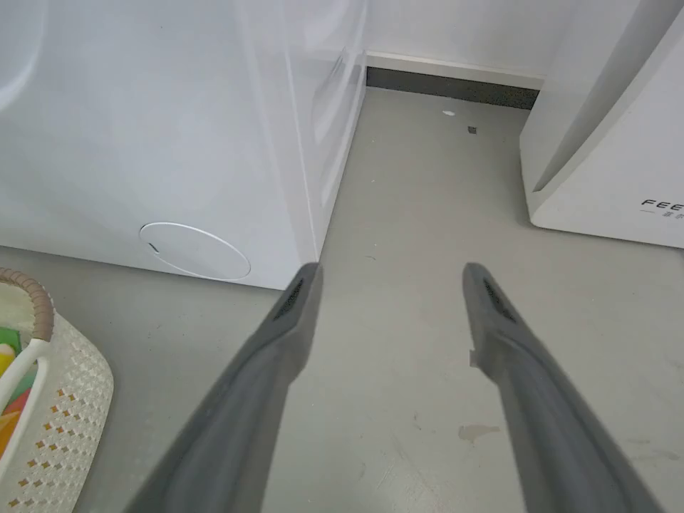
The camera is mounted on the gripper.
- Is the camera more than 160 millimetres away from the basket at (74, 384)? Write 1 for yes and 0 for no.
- 1
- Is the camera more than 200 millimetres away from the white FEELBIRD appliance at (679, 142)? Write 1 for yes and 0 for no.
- 1
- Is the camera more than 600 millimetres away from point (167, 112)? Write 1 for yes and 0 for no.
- 0
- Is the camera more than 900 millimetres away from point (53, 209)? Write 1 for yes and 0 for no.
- 0
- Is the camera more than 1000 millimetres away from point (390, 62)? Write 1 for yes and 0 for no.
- 0
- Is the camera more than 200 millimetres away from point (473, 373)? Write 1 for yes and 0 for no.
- 1
